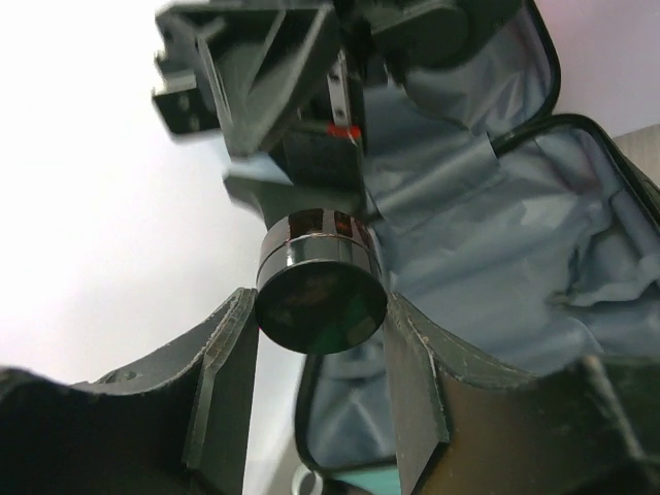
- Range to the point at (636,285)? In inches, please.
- ~14.4 inches
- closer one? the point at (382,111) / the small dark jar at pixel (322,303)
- the small dark jar at pixel (322,303)
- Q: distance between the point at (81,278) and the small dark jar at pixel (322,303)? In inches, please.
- ~20.7 inches
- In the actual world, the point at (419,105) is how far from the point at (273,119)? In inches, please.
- ~20.3 inches
